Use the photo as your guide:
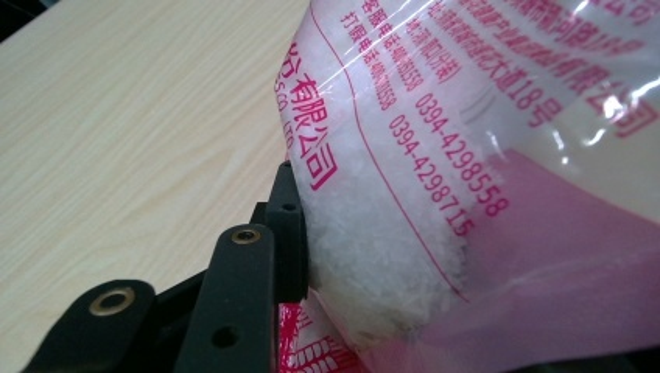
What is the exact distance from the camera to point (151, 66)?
0.802 feet

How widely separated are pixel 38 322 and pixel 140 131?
0.370 feet

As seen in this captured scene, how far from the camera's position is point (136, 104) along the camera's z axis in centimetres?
22.5

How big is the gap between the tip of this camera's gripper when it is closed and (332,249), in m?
0.039

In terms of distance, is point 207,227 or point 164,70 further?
point 164,70

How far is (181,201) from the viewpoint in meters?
0.170

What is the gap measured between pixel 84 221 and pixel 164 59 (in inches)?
5.03

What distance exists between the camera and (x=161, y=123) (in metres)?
0.207

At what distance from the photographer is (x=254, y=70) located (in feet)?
0.684

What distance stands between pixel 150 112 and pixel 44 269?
0.345 feet

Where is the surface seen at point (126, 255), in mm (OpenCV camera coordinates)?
(-98, 33, 162)

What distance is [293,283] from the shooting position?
79 mm

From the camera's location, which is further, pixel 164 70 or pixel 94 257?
pixel 164 70

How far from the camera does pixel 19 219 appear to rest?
0.647ft

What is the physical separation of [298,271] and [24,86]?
0.342 m

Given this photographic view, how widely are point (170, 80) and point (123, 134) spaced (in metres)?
0.048

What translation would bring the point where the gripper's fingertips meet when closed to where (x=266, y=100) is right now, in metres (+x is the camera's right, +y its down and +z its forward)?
(-0.045, -0.051, 0.080)

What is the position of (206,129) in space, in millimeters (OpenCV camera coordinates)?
(-71, -33, 193)

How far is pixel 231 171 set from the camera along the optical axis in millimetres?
171

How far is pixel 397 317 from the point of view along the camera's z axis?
0.219 ft

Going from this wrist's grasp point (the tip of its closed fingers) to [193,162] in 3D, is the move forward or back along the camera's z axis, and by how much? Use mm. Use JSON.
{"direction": "forward", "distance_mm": 71}

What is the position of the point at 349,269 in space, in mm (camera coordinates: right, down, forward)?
(4, 18, 72)

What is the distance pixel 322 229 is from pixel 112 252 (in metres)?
0.139

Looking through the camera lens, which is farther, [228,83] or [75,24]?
[75,24]

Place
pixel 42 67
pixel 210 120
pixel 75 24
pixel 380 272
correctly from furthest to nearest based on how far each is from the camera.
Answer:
pixel 75 24, pixel 42 67, pixel 210 120, pixel 380 272

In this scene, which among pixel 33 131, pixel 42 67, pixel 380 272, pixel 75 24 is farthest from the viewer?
pixel 75 24

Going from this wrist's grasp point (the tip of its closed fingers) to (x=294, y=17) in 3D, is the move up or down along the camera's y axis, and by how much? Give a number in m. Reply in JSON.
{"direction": "up", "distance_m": 0.116}
